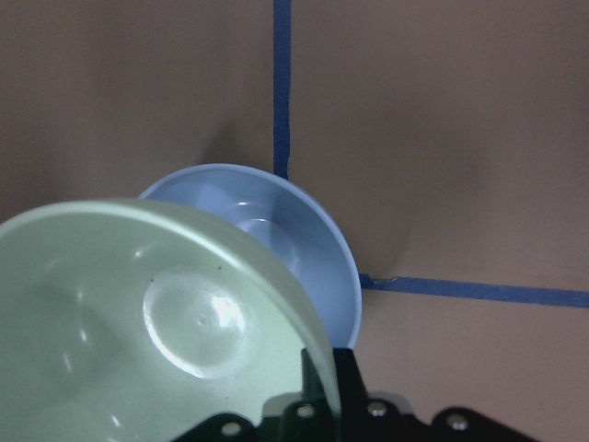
**Question:** Find the depth of the surface at (384, 46). I need it in millimeters.
**Answer:** 229 millimeters.

**Question:** What's the distance from my viewpoint to the surface at (547, 211) (millimeters)?
**Answer:** 231 millimeters.

**Question:** The surface at (27, 203) vs the surface at (523, 269), which is nearer the lens?
**Answer:** The surface at (523, 269).

**Question:** What's the depth to the surface at (305, 326) (millimeters)?
**Answer:** 125 millimeters.

**Question:** Where along the depth axis is the surface at (127, 350), counting from the camera (millimeters)?
**Answer:** 184 millimeters.

**Question:** Kindly provide the distance between the surface at (523, 269) and the surface at (305, 326). I need it in millimeters.
**Answer:** 171 millimeters.

**Question:** What's the camera's distance to the surface at (173, 112) (millimeters)?
**Answer:** 262 millimeters.

